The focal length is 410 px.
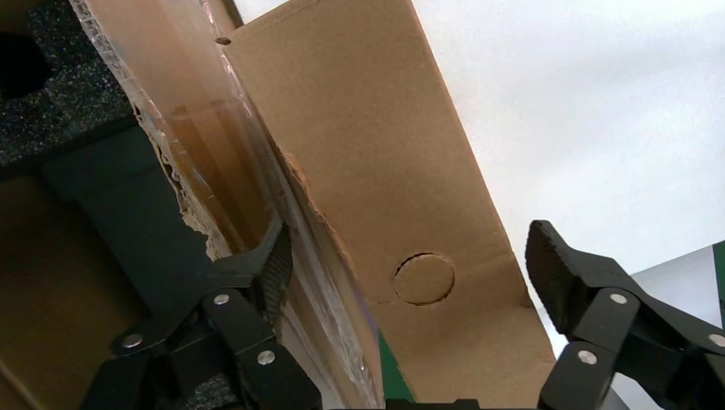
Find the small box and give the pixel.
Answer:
(381,171)

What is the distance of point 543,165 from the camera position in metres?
0.361

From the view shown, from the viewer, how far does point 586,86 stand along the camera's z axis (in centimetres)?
33.6

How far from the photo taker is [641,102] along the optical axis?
344 millimetres

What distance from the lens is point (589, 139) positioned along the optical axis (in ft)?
1.162

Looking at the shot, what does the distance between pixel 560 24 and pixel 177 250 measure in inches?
16.43

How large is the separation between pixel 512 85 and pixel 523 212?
117mm

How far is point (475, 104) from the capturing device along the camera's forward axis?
338 millimetres

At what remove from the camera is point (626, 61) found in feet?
1.081

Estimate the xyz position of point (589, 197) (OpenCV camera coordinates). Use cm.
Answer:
(21.2, -0.7, 37.6)

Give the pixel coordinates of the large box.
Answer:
[210, 144]

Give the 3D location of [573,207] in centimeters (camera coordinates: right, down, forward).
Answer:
(19.8, 0.3, 37.8)

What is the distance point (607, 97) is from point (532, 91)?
6.7 centimetres

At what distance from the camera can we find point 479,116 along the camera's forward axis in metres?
0.342

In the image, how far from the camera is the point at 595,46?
32.4 centimetres

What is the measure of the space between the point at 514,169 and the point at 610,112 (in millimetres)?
93
